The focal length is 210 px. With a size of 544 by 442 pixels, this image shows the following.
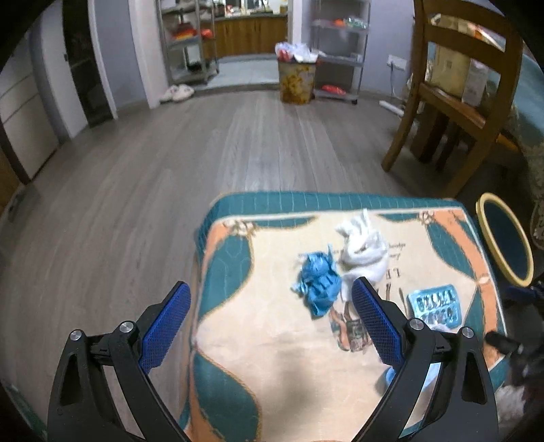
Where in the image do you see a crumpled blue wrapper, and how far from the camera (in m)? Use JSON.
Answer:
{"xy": [318, 284], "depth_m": 0.222}

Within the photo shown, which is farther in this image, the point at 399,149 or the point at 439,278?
the point at 399,149

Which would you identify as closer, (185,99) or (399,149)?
(399,149)

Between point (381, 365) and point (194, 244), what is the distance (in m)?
0.515

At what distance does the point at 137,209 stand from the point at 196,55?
99.83 inches

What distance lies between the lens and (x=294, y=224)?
11.68 inches

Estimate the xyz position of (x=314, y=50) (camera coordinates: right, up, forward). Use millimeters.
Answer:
(254, 1057, 931)

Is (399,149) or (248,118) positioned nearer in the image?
(399,149)

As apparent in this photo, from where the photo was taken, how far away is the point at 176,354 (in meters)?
0.377

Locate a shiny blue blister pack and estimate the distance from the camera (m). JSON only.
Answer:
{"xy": [435, 304], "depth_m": 0.207}

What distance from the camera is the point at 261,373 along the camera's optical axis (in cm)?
18.0

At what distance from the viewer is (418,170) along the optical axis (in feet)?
2.524

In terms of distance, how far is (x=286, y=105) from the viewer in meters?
1.119

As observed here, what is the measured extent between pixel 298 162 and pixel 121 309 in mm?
771

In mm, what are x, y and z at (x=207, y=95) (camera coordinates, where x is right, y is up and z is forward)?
(-501, 982, 1320)

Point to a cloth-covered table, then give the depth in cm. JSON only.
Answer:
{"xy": [272, 356], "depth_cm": 19.2}

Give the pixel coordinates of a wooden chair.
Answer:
[453,107]

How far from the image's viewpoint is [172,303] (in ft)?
0.277

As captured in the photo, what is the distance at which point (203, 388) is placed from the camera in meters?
0.165

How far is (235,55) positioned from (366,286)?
341.1cm

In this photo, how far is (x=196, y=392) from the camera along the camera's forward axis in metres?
0.163

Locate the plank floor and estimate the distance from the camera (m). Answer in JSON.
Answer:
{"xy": [169, 163], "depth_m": 0.784}
